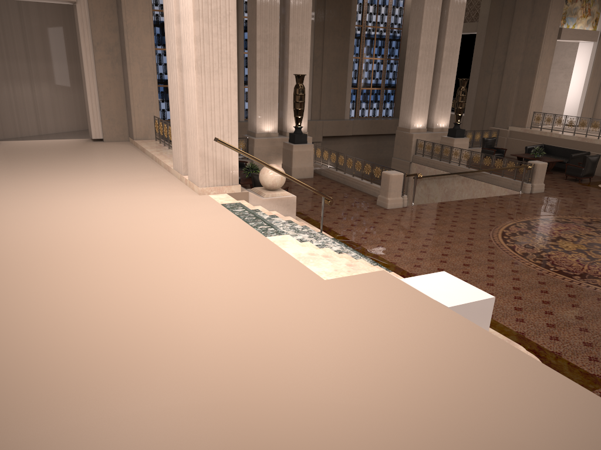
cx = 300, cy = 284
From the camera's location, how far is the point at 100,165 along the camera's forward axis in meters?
10.8

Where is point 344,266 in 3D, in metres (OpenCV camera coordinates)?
(0.54, -0.21, 6.26)

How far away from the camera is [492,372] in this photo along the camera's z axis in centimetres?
393

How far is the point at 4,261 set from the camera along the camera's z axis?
5681 millimetres

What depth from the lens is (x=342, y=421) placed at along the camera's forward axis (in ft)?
10.9

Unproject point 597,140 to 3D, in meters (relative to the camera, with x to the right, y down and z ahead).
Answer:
(9.71, -4.72, 16.93)

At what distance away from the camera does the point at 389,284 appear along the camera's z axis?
544 cm

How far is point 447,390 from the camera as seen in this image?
12.1 feet

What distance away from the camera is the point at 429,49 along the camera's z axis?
17.2 m

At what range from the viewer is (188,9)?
7800 millimetres

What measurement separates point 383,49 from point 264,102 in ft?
39.3

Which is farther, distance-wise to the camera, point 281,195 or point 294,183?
point 294,183

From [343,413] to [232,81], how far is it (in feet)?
21.4

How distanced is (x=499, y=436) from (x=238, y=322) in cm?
230

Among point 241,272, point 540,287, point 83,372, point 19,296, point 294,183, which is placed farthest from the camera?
point 294,183

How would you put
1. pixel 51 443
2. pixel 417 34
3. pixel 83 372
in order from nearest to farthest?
pixel 51 443
pixel 83 372
pixel 417 34

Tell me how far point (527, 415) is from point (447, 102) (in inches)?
668

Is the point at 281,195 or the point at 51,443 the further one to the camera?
the point at 281,195

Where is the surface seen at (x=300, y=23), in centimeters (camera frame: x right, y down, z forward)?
(1, -754, 1490)

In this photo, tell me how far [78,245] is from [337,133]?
19.4m

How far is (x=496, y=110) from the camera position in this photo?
20.6 metres

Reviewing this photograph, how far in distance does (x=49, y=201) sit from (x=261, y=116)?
342 inches
